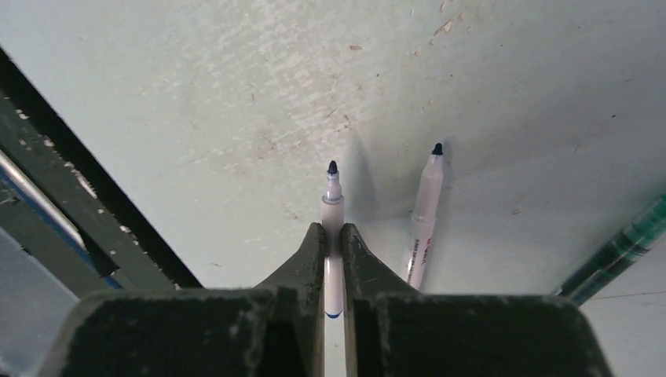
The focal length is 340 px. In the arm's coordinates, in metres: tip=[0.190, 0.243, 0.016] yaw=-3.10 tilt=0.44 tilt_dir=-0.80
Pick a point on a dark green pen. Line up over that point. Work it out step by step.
Dark green pen: at (618, 254)
Where the gripper would land: (340, 216)
Error right in the image ~ 0.107 m
Error up in the image ~ 0.008 m (measured parallel to the ground, though from here the point appears below the landing spot)
Image right, in the arm's axes = (cos(yaw), sin(yaw)) = (cos(-3.10), sin(-3.10)) = (-0.999, -0.042)
Image up, in the arm's axes = (-sin(yaw), cos(yaw)) = (0.042, -0.999)
Move = error right * image right + error up * image up = 0.107 * (-0.999, -0.042) + 0.008 * (0.042, -0.999) = (-0.107, -0.012) m
Goal = tip + move = (0.190, 0.243) + (-0.107, -0.012) = (0.083, 0.231) m
Length of the move = sqrt((-0.107)**2 + (-0.012)**2) = 0.108 m
Lined up already (within 0.02 m)? 0.108 >= 0.02, so no
